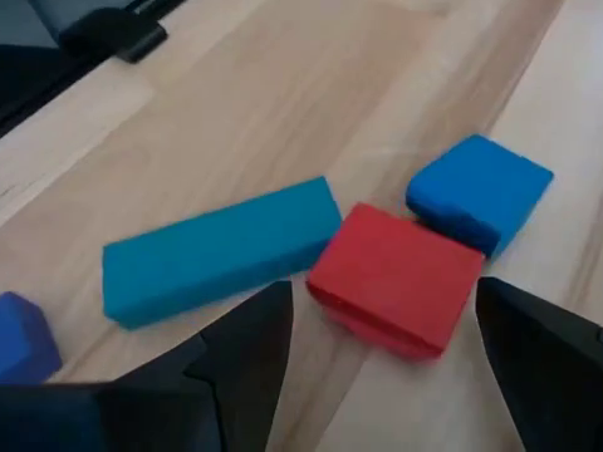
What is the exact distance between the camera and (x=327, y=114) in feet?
0.55

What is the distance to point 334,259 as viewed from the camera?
0.350ft

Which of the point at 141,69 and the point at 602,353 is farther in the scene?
the point at 141,69

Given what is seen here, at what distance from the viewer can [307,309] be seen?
4.85 inches

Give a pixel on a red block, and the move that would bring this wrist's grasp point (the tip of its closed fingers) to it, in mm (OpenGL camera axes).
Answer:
(393, 281), offset (2, 5, 7)

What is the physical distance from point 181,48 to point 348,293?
0.545ft

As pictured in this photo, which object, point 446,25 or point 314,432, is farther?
point 446,25

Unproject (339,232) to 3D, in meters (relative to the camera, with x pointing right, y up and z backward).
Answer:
(0.011, -0.002, -0.111)

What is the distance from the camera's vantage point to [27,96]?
8.06 inches

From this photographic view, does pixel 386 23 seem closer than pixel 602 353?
No

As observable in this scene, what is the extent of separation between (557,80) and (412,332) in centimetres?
13.7

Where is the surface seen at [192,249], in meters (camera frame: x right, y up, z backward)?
(-0.032, -0.007, -0.123)

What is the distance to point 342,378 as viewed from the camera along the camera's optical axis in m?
0.11

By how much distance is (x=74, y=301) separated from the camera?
0.14 meters

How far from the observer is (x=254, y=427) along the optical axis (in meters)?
0.08

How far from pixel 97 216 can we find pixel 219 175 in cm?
4.6

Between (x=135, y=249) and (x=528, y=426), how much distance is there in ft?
0.37

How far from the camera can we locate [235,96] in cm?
18.3
